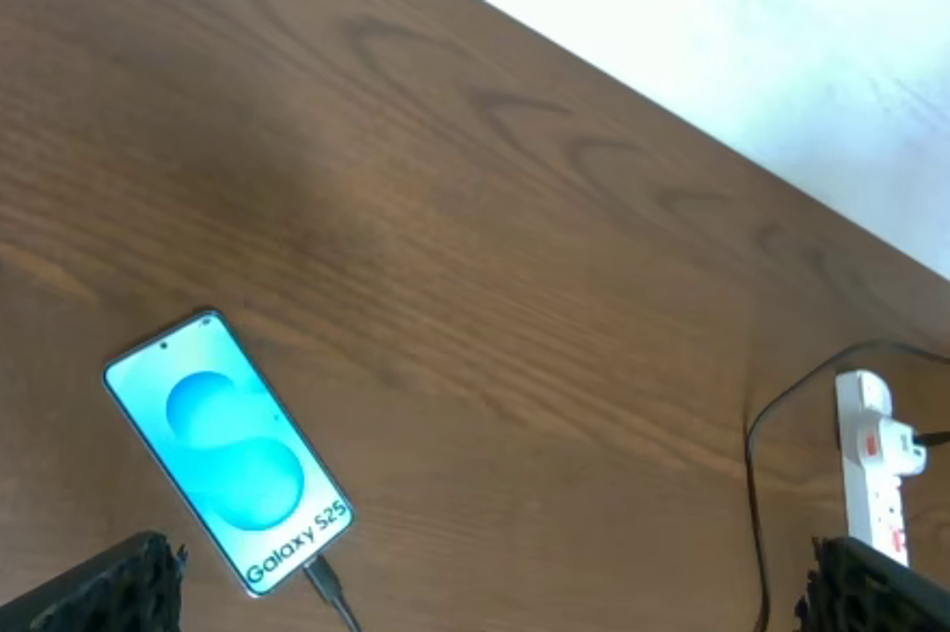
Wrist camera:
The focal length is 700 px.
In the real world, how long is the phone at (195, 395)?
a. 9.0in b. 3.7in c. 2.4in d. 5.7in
d
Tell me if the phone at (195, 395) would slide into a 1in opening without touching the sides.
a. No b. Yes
a
